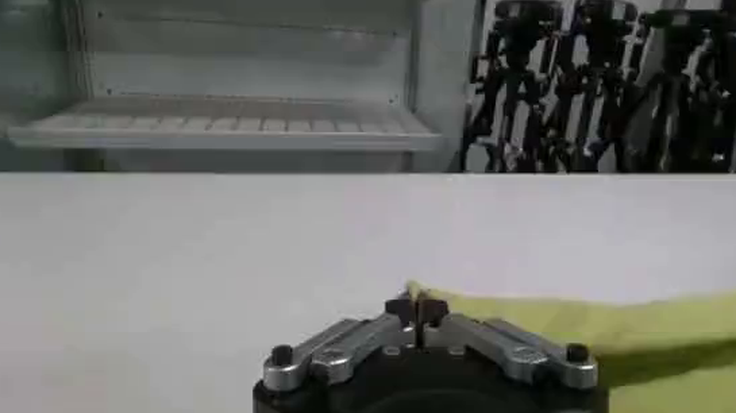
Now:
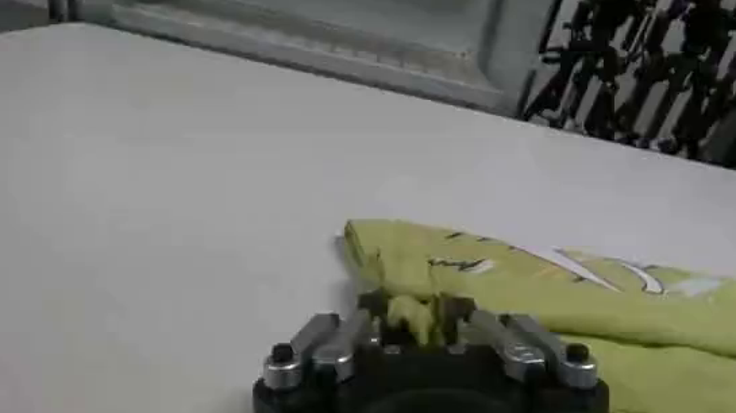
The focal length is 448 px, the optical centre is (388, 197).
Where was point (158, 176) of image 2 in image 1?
[131, 379]
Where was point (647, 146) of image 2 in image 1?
[580, 153]
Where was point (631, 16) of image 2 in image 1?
[540, 40]
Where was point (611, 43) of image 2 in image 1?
[527, 67]
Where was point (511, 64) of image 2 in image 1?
[441, 105]
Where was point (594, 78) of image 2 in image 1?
[521, 103]
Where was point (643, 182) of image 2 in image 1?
[615, 215]
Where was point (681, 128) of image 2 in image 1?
[604, 129]
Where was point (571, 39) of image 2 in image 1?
[490, 69]
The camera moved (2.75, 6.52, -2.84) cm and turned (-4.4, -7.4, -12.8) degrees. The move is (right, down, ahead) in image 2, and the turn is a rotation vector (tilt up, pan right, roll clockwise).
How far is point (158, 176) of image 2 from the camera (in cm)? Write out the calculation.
Same point in image 1: (131, 379)
Lens distortion: small
Corrected for the turn = (131, 379) rotated by (4.4, 7.4, 12.8) degrees = (181, 281)
Shift in y = 281 - 176 = 105 px
Pixels from centre = 281 - 197 = 84 px
Depth = (focal length * move down - pixels from centre * move ahead) / shift = (448 * 6.52 - 84 * (-2.84)) / 105 = (2920.96 - (-238.56)) / 105 = 3159.52 / 105 = 30.1 cm
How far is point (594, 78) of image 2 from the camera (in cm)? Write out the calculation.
Same point in image 1: (521, 103)
Lens distortion: small
Corrected for the turn = (521, 103) rotated by (4.4, 7.4, 12.8) degrees = (613, 102)
Shift in y = 102 - 78 = 24 px
Pixels from centre = 102 - 197 = -95 px
Depth = (focal length * move down - pixels from centre * move ahead) / shift = (448 * 6.52 - (-95) * (-2.84)) / 24 = (2920.96 - 269.8) / 24 = 2651.16 / 24 = 110.5 cm
